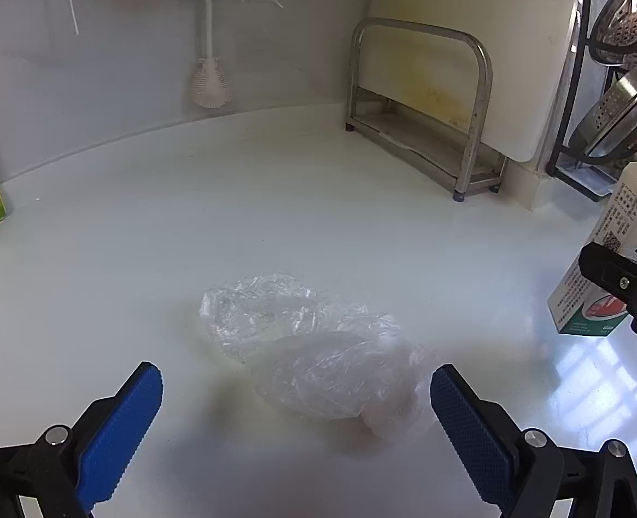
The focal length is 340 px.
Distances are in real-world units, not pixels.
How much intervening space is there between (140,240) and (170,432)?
6.71 inches

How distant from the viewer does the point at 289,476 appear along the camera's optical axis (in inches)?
5.06

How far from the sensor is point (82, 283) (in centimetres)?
20.8

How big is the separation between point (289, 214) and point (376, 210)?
3.10 inches

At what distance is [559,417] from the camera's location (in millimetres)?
148

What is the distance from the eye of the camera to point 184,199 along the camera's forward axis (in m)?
0.300

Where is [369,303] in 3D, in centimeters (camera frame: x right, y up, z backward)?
(3.3, -2.9, -21.3)

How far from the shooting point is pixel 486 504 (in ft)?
0.377

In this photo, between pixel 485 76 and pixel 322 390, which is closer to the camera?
pixel 322 390

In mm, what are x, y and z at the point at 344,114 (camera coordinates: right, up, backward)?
(40, 211, -457)

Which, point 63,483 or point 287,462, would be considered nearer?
point 63,483

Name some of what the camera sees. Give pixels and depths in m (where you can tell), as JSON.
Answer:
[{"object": "crumpled clear plastic bag", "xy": [308, 343]}, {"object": "metal rack", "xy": [422, 114]}, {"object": "bottle brush", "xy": [209, 42], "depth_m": 0.312}, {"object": "white countertop", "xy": [132, 245], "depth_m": 0.245}]

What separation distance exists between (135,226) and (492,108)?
13.33 inches

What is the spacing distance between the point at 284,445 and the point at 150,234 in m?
0.204

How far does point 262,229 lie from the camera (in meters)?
0.268

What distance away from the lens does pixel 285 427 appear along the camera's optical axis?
0.483ft

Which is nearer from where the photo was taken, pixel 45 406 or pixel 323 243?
pixel 45 406

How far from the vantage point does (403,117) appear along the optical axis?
42.8cm
